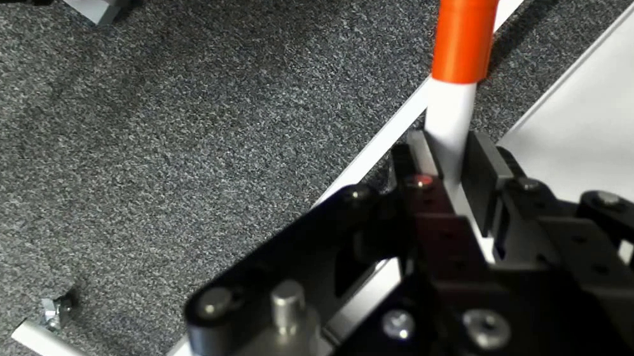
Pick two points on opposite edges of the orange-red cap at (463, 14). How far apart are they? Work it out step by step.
Real size ≈ 1.9 cm
Edges: (439, 11), (495, 18)
Size in the image = √((495 - 439)² + (18 - 11)²) = 56 px
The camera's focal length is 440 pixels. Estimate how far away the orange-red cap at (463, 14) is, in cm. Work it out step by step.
Distance = focal length · real size / size in the image = 440 · 1.9 / 56 = 14.9 cm
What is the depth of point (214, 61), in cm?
83.8
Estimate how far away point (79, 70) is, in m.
0.840
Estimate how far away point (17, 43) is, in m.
0.826
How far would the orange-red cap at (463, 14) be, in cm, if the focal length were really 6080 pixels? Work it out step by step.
Distance = focal length · real size / size in the image = 6080 · 1.9 / 56 = 206.3 cm
